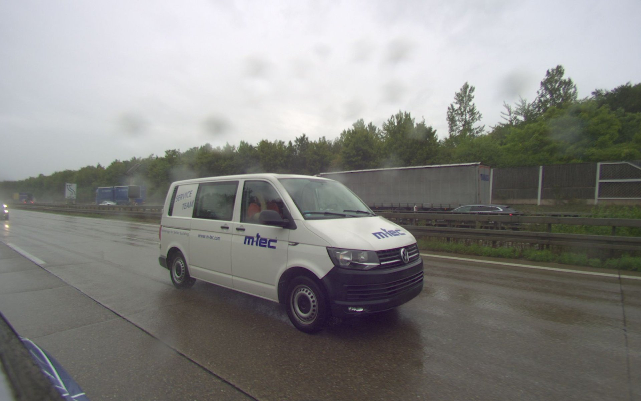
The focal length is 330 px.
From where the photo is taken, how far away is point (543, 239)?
867 centimetres

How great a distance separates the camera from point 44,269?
7586mm

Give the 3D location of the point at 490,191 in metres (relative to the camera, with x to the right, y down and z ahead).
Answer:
(11.07, -0.48, 21.03)

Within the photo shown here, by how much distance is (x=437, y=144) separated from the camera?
37797 millimetres

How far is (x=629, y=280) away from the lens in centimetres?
758

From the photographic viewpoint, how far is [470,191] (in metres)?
21.8

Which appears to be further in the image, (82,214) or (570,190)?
(82,214)

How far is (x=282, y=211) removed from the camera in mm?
4789

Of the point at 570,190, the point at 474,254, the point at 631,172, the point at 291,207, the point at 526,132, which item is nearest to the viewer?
the point at 291,207

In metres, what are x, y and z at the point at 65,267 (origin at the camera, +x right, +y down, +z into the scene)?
(-5.83, 1.55, 7.78)

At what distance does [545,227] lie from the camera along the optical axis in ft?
30.5

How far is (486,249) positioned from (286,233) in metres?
7.19

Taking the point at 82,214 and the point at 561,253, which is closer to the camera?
the point at 561,253

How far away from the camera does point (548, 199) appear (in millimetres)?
29403

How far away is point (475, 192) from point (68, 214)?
42.9m

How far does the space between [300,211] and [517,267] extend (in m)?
6.94

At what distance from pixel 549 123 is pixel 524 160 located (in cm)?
516

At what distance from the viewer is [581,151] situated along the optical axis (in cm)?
2908

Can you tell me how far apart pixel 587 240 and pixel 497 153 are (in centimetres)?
2723

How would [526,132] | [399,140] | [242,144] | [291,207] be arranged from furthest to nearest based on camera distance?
[242,144] → [399,140] → [526,132] → [291,207]

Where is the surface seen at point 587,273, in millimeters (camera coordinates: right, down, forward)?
(6404, 1697, 7839)

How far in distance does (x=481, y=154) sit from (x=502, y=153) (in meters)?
1.93

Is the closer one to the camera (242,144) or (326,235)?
(326,235)
